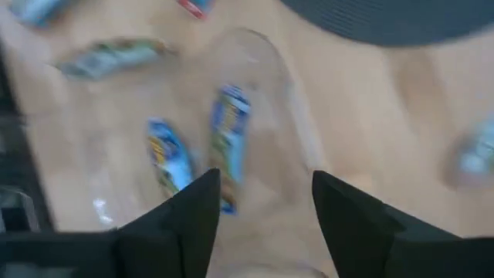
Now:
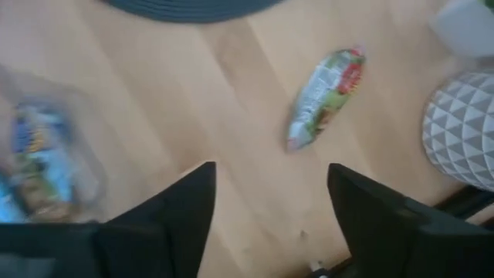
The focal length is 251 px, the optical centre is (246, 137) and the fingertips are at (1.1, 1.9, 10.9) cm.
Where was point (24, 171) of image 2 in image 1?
[212, 145]
